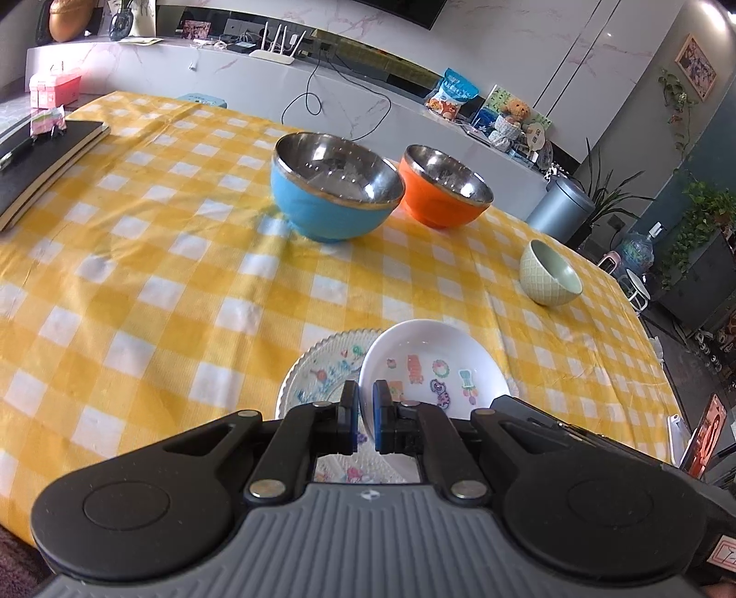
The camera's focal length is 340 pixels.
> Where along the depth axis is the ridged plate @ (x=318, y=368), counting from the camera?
8.7 inches or so.
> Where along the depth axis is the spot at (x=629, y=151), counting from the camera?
62.5 inches or so.
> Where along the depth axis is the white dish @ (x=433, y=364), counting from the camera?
7.7 inches or so.
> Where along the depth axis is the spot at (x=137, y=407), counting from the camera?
6.5 inches or so.
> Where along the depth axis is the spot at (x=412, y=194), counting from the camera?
15.7 inches or so.
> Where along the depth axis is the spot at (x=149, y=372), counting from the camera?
7.2 inches or so.
